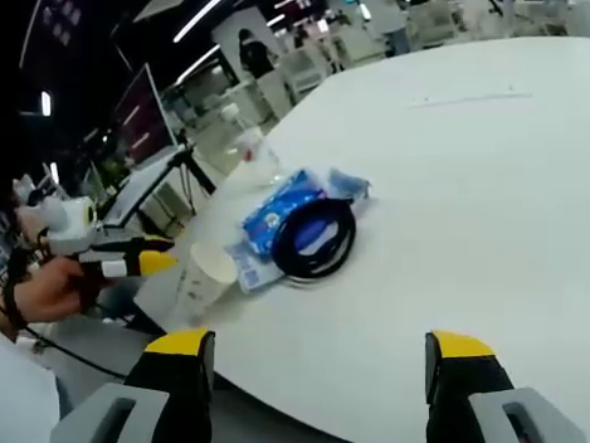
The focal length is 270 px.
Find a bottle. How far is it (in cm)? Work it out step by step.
Pixel: (248, 145)
Endpoints: (236, 153), (263, 136)
Span in the image = sqrt((263 - 236)^2 + (153 - 136)^2) = 32 px
Actual span: about 6.1 cm
Depth = focal length * actual span / span in the image = 270 * 6.1 / 32 = 51.5 cm
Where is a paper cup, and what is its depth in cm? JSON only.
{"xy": [209, 272], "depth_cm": 29.1}
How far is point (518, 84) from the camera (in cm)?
40.0
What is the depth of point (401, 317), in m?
0.22
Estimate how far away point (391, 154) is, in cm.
42.0
